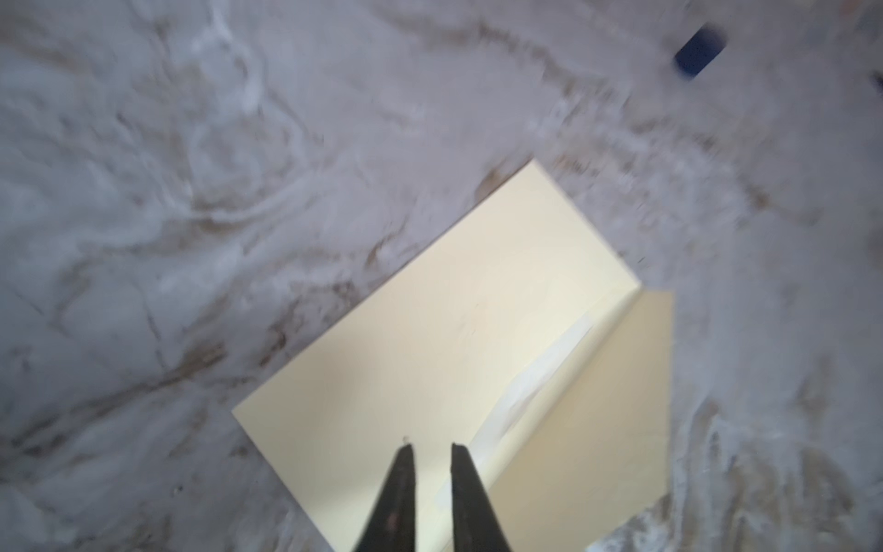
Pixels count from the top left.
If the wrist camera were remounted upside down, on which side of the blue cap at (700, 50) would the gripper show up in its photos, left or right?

right

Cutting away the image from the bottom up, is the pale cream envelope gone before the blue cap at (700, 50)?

yes

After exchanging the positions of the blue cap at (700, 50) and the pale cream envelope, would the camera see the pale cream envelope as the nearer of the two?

no

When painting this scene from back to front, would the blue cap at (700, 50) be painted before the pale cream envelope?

yes

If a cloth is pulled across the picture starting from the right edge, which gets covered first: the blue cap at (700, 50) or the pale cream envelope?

the blue cap

